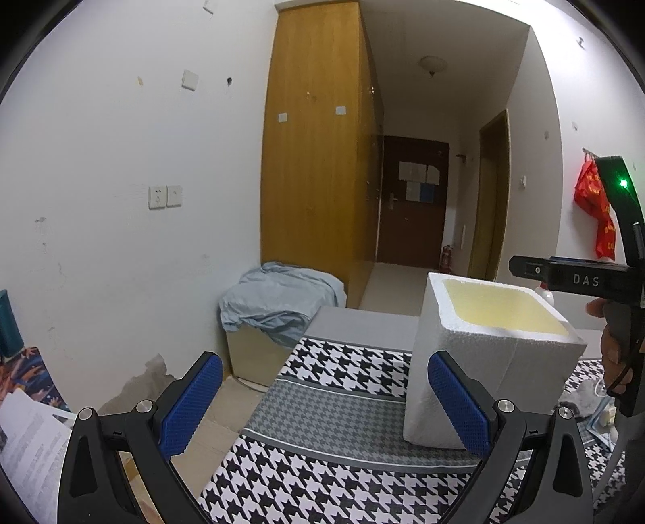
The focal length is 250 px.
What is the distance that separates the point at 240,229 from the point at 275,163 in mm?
470

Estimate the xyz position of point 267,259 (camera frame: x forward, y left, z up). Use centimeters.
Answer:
(161.6, 37.5, 13.9)

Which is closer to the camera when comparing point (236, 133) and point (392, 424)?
point (392, 424)

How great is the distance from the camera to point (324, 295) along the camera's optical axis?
1.31m

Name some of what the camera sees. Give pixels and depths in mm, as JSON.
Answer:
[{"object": "houndstooth worktop", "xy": [343, 476], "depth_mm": 200}]

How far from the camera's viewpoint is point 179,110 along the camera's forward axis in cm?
70.4

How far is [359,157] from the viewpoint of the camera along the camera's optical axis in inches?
54.18

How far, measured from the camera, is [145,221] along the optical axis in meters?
0.71

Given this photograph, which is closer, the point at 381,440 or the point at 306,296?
the point at 381,440

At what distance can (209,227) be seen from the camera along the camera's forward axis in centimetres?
107.3

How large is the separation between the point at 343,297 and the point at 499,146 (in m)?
2.31

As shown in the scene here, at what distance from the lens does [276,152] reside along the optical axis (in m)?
1.37

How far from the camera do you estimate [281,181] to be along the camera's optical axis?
142.6 cm

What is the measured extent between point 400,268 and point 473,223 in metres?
1.42

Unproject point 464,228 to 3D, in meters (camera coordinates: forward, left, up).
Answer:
(2.927, -1.888, 0.703)

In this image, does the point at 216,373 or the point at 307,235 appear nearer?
the point at 216,373

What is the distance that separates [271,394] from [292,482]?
0.14 meters

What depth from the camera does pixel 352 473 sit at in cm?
20.3
